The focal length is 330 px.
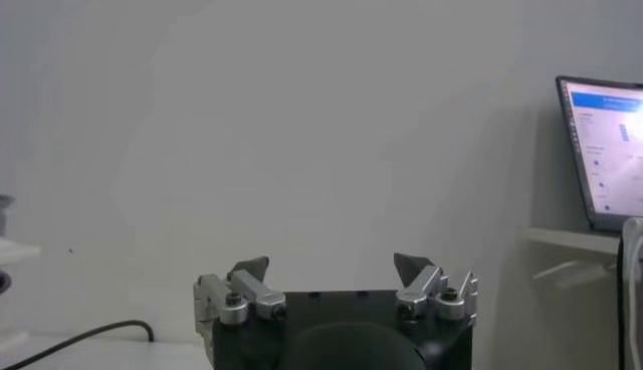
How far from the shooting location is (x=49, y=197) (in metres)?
0.508

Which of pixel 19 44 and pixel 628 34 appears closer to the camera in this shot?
pixel 19 44

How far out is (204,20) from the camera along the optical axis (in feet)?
1.735

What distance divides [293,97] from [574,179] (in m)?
0.518

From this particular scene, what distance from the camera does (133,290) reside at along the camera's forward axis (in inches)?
20.23

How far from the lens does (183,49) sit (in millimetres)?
524

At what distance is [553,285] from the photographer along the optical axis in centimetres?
55.3

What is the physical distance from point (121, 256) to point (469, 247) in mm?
570

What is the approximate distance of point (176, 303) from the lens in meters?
0.518

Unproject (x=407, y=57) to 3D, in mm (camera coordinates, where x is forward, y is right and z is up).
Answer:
(558, 141, 225)

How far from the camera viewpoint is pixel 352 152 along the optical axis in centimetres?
54.6

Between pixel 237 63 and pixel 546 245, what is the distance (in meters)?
0.591

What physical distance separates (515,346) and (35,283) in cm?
78.9

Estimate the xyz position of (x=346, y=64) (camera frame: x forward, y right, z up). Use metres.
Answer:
(0.549, 0.037, 0.209)

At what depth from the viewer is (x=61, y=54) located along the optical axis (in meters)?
0.512

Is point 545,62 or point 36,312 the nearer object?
point 36,312

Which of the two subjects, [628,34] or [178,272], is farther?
[628,34]

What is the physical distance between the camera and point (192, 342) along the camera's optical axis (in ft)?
1.683

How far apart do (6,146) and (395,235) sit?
2.060ft

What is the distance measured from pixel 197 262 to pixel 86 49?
1.236 ft

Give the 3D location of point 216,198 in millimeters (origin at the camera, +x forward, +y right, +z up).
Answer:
(527, -171, -12)
